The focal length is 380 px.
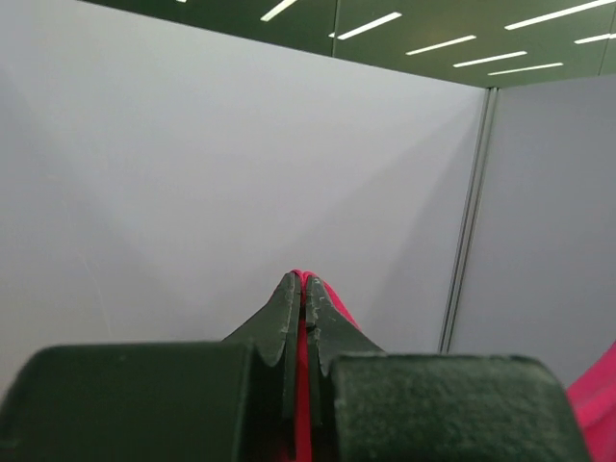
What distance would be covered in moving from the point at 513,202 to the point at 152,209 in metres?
0.900

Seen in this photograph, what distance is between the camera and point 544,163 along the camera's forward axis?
92.5cm

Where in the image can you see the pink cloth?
(303,399)

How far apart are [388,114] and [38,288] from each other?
85.6 centimetres

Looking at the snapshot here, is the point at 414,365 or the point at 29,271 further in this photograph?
the point at 29,271

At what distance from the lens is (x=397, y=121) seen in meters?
0.957

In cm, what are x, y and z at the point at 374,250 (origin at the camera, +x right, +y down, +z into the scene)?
(17.9, 4.4, 103.0)

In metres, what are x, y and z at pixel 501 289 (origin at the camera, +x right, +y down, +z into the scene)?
(0.536, 0.153, 1.039)

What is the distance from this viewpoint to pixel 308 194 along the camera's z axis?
0.905 meters

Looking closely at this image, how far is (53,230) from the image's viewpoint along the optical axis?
70.1 centimetres

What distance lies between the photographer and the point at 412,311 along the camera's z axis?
3.780 ft

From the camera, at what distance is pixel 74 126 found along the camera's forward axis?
2.214 feet

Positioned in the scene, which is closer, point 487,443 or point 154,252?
point 487,443

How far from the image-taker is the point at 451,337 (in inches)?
47.53

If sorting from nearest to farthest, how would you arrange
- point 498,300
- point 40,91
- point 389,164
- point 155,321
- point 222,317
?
point 40,91 → point 155,321 → point 222,317 → point 389,164 → point 498,300

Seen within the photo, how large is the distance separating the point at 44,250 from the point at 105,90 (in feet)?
1.053

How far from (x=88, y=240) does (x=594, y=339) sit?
43.31 inches

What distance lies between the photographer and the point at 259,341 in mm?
82
